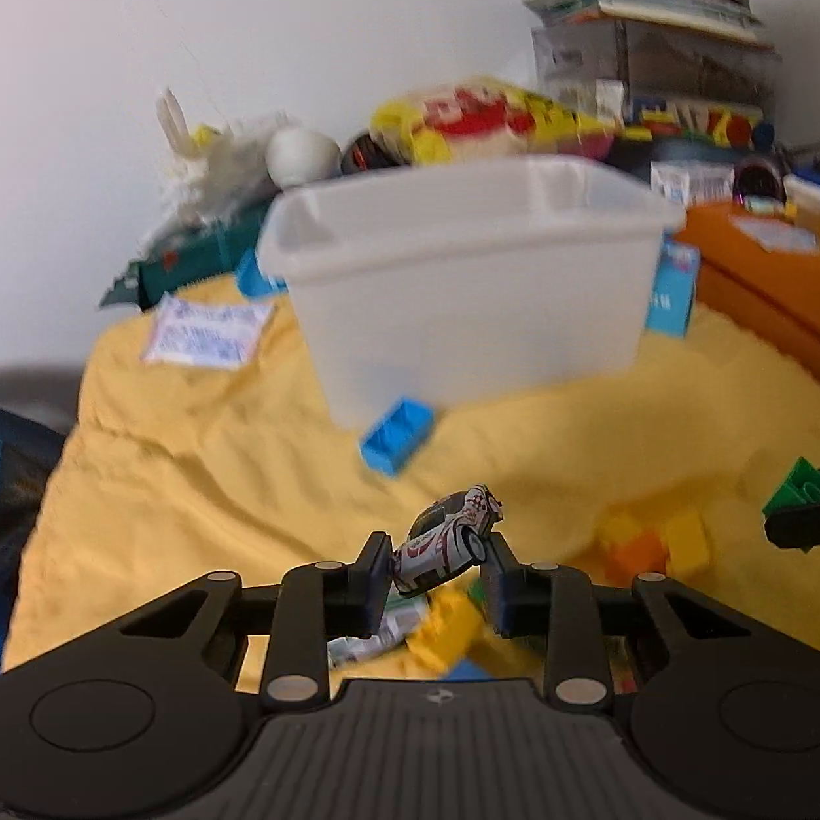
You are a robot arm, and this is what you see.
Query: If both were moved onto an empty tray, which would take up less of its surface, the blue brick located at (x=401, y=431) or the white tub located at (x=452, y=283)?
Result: The blue brick
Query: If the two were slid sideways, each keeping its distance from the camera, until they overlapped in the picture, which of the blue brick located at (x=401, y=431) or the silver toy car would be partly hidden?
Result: The blue brick
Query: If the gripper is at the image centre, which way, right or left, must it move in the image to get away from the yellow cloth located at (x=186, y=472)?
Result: Right
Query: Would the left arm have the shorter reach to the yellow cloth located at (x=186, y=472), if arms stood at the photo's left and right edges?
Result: Yes
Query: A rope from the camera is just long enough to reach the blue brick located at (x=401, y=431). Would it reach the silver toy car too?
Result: Yes
